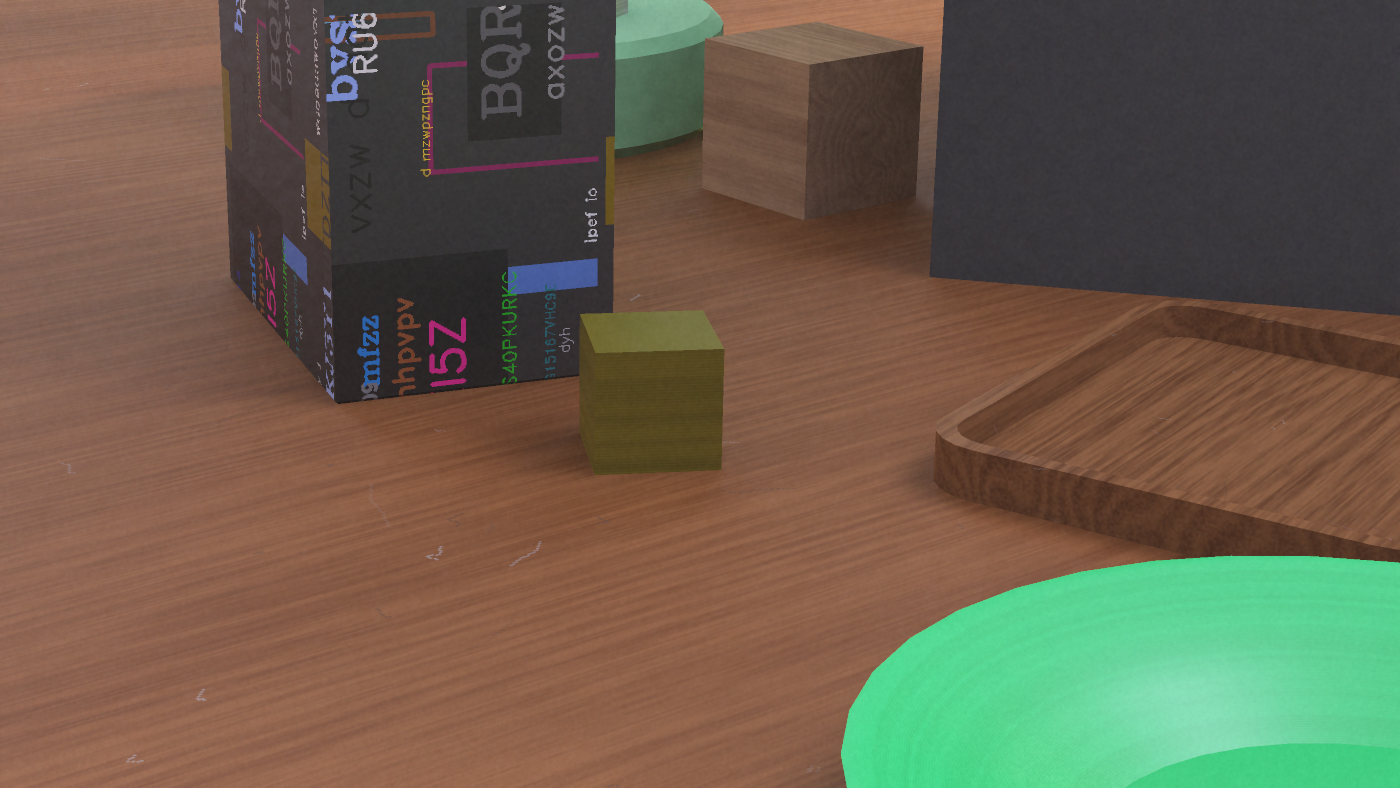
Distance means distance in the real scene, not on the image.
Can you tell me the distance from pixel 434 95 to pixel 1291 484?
193mm

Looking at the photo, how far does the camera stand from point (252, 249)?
59.8 centimetres

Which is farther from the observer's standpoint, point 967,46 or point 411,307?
point 967,46

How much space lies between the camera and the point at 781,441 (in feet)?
1.72

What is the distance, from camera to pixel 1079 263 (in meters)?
0.63

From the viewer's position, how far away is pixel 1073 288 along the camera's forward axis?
634 millimetres

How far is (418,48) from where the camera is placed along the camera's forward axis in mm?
522

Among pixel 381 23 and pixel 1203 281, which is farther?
pixel 1203 281

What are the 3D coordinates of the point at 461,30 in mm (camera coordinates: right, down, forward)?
(-50, -76, 525)

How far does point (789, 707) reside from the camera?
40.8cm

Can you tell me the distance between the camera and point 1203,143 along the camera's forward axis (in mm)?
615

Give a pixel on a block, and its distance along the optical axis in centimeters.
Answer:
(651, 392), 50.0 centimeters

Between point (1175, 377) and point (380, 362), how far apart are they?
17.6 centimetres

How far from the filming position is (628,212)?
2.279 feet

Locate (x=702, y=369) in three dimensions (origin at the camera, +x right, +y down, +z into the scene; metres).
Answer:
(0.001, -0.005, 0.500)

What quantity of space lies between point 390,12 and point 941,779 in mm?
233

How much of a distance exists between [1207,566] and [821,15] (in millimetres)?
591

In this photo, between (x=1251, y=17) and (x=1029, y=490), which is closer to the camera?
(x=1029, y=490)
